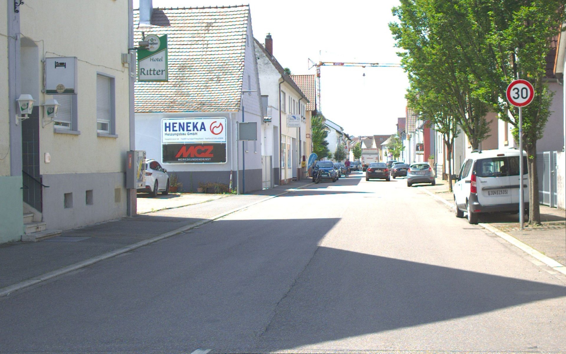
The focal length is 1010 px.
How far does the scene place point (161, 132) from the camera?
47684 millimetres

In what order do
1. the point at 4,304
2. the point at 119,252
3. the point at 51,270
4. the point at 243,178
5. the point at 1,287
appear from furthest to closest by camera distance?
the point at 243,178 → the point at 119,252 → the point at 51,270 → the point at 1,287 → the point at 4,304

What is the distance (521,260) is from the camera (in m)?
15.7

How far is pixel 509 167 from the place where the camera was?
24.7 meters

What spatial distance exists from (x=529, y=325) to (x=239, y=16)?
4255cm

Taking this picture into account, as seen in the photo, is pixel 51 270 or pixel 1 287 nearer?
pixel 1 287

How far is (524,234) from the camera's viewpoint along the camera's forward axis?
20.7 meters

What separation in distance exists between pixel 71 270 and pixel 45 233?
551 cm

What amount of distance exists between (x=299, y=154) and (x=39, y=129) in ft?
177

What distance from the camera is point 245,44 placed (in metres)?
49.6

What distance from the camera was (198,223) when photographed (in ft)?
83.8

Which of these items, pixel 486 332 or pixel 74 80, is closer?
pixel 486 332

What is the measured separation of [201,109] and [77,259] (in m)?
31.3

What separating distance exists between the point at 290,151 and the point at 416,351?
59858 millimetres

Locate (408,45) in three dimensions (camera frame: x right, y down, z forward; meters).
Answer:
(4.50, -4.49, 35.70)

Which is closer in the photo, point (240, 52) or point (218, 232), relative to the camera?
point (218, 232)

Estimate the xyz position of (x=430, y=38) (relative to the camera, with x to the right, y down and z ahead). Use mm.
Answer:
(5101, -4591, 34582)

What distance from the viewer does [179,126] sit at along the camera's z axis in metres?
47.4

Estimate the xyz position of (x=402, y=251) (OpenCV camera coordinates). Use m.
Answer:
(2.09, 1.33, 17.33)

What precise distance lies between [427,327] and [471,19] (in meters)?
14.7

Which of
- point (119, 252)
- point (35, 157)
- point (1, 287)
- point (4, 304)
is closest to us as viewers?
point (4, 304)

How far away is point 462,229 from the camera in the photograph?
22551mm

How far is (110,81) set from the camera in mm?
26213
